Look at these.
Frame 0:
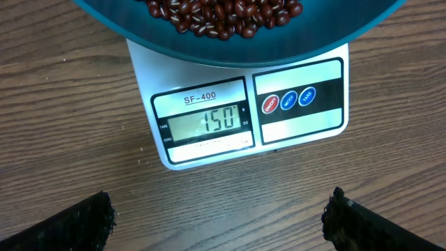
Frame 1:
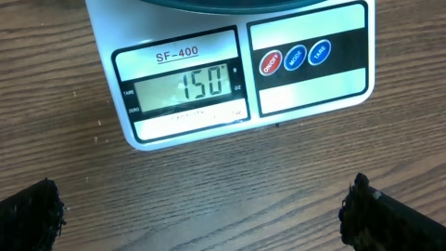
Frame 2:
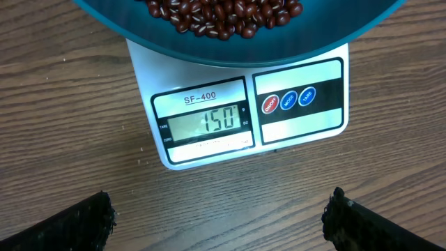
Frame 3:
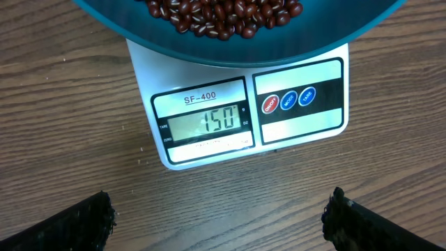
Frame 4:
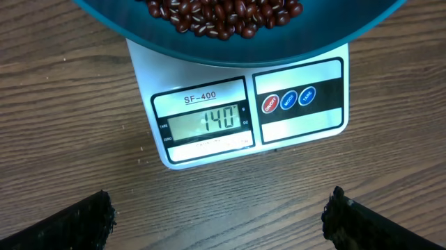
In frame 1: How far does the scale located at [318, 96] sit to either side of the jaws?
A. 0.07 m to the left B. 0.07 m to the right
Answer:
B
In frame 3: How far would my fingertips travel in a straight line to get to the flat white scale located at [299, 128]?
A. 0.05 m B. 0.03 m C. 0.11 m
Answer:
C
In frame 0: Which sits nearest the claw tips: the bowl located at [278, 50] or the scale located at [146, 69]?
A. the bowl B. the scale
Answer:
A
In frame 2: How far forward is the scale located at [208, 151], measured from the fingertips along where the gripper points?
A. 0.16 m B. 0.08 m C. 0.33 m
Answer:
B
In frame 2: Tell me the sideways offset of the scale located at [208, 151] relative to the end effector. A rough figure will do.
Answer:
0.01 m to the left
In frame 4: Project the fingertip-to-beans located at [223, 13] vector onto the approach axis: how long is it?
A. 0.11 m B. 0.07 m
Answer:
B
